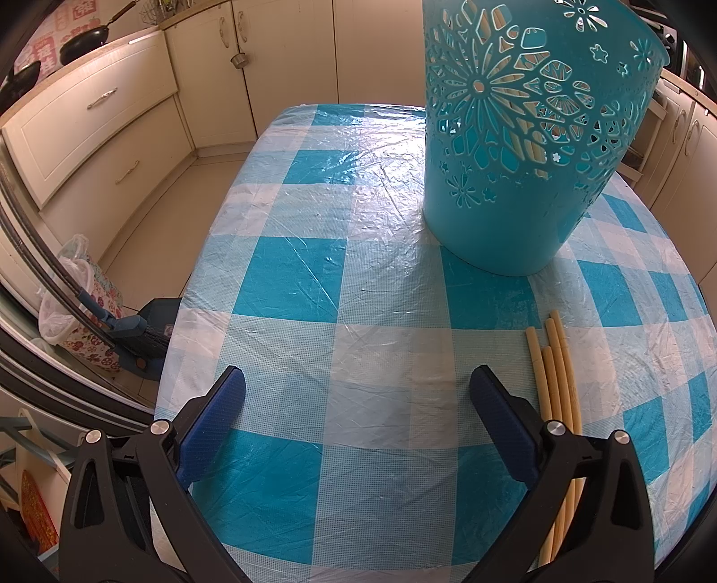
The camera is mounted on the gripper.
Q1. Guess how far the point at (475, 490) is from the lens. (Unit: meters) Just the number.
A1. 0.084

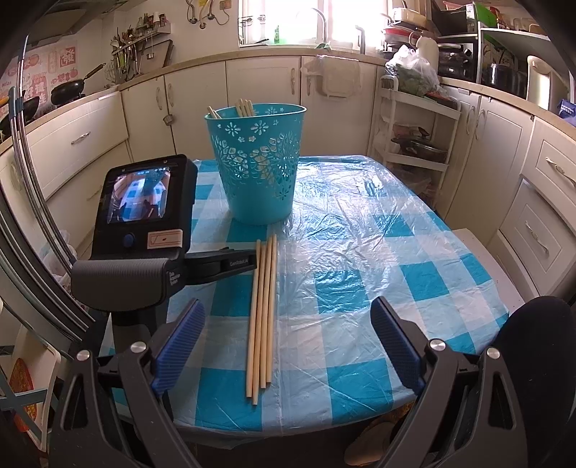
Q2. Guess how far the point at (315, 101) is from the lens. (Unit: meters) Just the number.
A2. 0.915

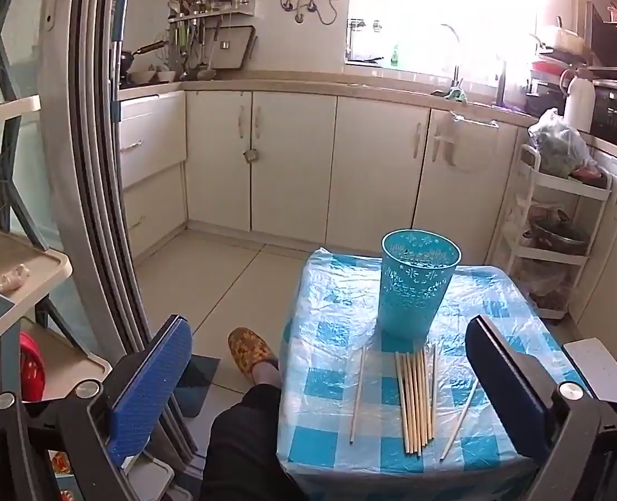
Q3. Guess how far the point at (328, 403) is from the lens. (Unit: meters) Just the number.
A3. 0.444

